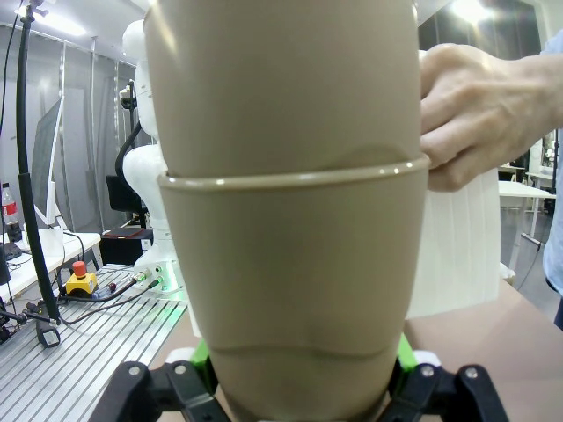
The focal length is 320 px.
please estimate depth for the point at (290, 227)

It's about 2.4 in away.

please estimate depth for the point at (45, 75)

It's about 90.0 in away.

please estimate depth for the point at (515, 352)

It's about 12.3 in away.

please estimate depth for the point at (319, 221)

It's about 2.4 in away.

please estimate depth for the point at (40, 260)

It's about 17.9 in away.

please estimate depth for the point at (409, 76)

It's about 2.4 in away.

